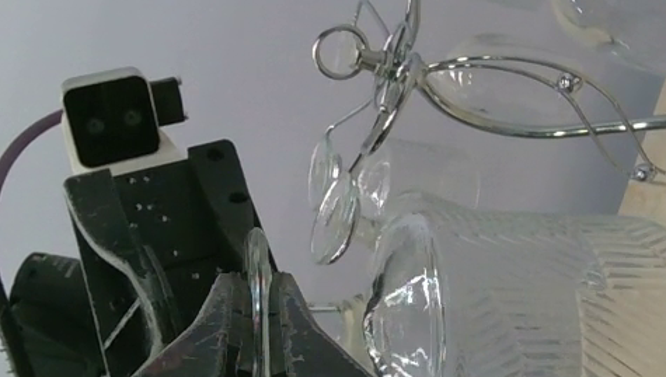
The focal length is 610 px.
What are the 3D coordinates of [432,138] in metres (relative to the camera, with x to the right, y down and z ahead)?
(0.109, -0.056, 0.695)

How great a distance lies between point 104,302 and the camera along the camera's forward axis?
238 mm

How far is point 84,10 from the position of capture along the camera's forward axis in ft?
2.062

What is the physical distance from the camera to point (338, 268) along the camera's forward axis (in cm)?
70.2

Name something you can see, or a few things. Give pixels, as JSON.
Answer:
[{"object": "bowl", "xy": [553, 316]}]

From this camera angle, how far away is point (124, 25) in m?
0.636

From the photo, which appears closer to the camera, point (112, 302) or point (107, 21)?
point (112, 302)

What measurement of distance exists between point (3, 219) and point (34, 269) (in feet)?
1.275

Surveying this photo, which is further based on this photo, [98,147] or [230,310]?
[98,147]

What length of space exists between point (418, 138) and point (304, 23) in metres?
0.179

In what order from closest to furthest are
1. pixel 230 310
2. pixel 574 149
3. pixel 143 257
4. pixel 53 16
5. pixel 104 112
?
pixel 230 310
pixel 143 257
pixel 104 112
pixel 53 16
pixel 574 149

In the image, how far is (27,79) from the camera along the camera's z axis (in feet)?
2.069

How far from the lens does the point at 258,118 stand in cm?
66.9

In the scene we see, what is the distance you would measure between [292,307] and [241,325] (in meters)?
0.013

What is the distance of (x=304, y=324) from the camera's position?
106mm

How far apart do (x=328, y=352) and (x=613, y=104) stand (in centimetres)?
65.2

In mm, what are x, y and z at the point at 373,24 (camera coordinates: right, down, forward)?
(42, -178, 671)

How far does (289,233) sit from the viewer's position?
0.692 meters
